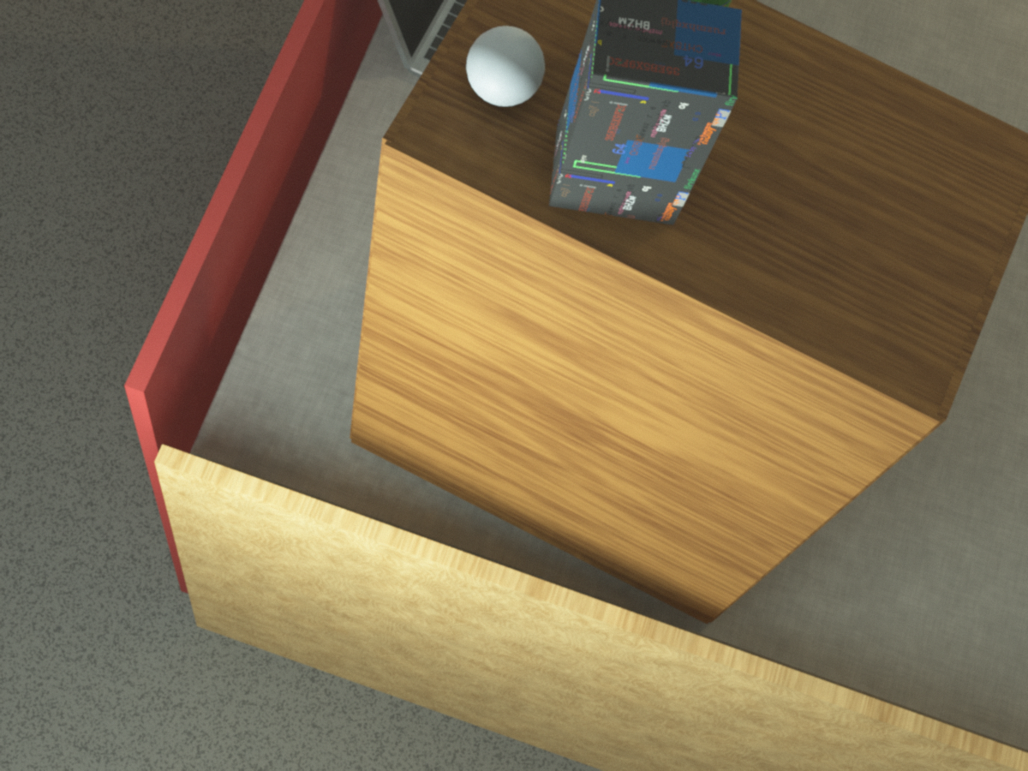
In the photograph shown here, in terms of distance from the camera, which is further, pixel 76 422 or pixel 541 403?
pixel 76 422

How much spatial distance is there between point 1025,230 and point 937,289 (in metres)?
0.89

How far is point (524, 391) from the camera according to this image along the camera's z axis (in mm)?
1378

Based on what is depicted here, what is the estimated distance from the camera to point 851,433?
3.822 ft

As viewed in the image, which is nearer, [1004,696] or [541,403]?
[541,403]

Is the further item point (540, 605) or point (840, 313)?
point (540, 605)

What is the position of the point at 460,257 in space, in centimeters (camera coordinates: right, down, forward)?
(-4.2, -10.1, 120.9)

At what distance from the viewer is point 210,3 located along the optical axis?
8.805 ft

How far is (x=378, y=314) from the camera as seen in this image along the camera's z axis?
137.9 centimetres

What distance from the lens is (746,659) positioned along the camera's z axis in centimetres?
158.3

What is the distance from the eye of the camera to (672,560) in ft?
5.17

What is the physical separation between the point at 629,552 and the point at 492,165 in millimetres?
614

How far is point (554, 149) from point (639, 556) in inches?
23.82

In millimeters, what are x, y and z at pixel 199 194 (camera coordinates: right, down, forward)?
(-522, -317, 2548)

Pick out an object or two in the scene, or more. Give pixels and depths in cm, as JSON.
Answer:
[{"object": "box", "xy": [645, 106], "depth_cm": 97.7}]

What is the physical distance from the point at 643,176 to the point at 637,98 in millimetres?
96

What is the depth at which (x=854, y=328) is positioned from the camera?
110.8cm

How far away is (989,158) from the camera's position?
3.862 ft
